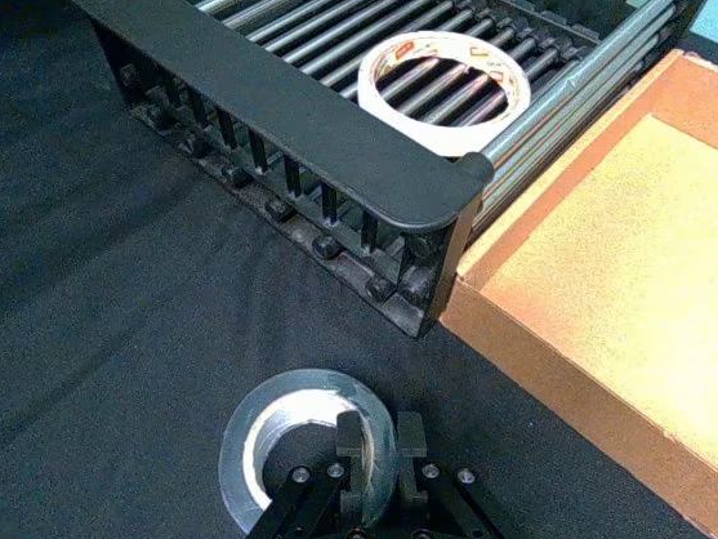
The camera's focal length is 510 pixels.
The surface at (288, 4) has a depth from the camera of 327 mm.
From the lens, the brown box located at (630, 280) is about 233 mm away.
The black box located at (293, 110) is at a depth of 164 mm.
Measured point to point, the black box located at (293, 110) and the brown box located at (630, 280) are 172 mm apart.
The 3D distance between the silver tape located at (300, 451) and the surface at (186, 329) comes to 73 mm.
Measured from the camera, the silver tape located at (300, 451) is 187 mm away.
